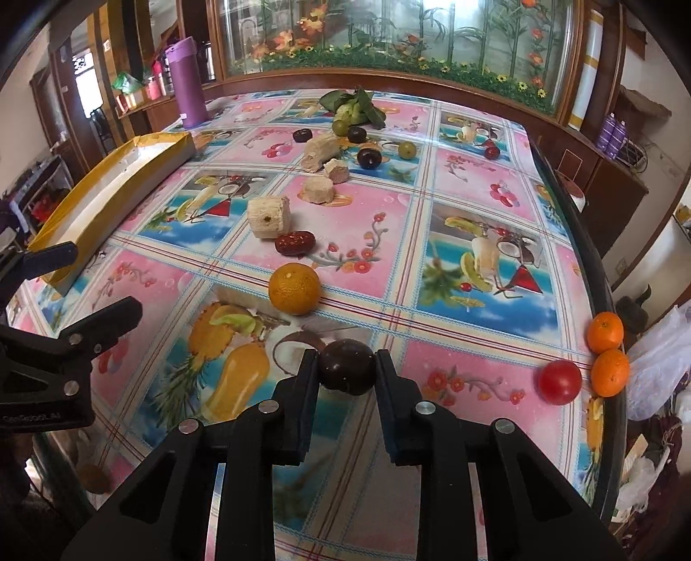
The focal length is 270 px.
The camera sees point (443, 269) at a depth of 7.5 inches.
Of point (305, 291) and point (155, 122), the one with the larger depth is point (155, 122).
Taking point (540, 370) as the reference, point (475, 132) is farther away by 8.6 inches.
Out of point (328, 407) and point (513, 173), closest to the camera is point (328, 407).
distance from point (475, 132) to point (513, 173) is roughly 4.8 inches
